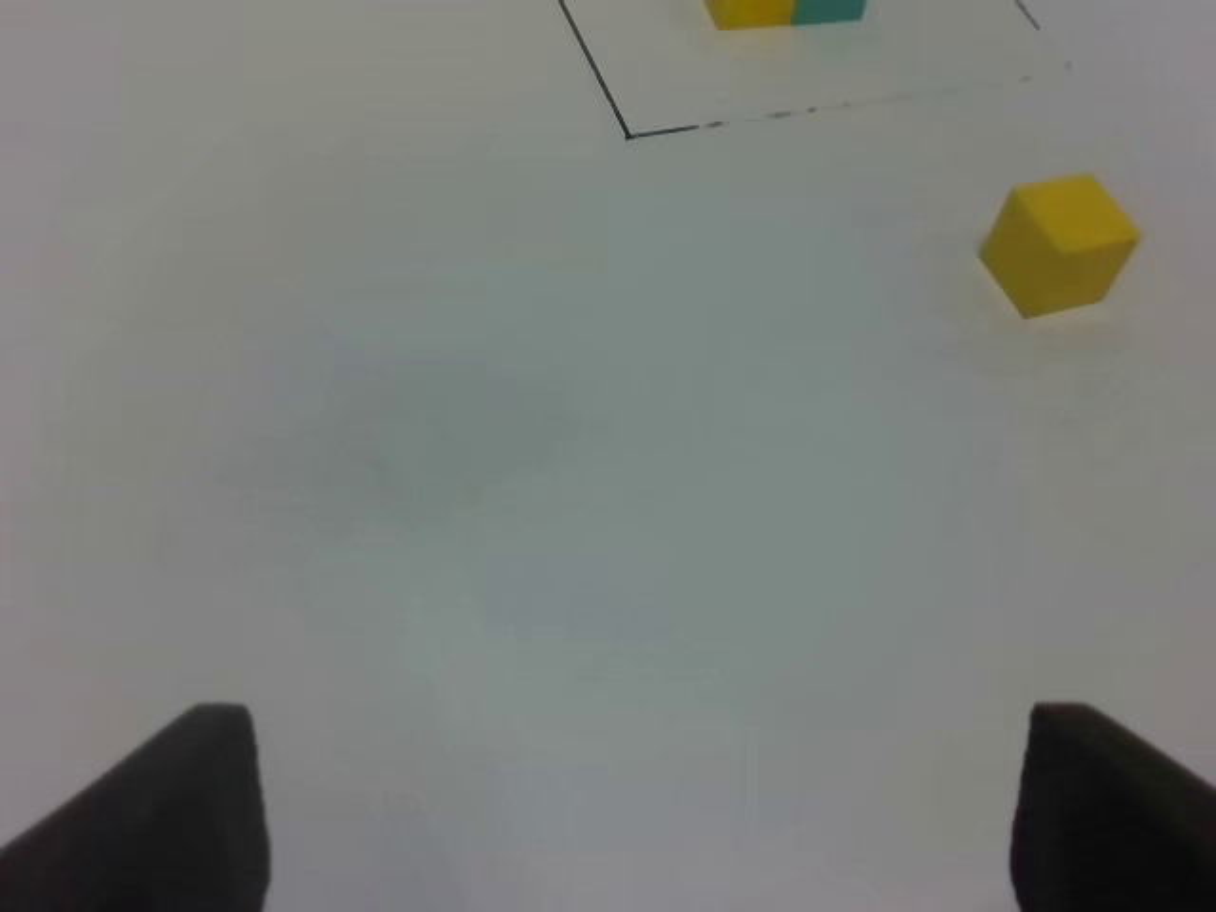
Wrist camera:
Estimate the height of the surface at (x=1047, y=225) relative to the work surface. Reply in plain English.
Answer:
Its height is 4 cm.
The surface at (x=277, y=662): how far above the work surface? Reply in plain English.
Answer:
It's 0 cm up.
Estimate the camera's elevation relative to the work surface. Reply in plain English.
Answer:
It's 33 cm up.
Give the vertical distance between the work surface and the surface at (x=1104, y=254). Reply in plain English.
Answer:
Its height is 3 cm.
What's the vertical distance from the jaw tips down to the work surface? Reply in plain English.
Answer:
I'd estimate 22 cm.
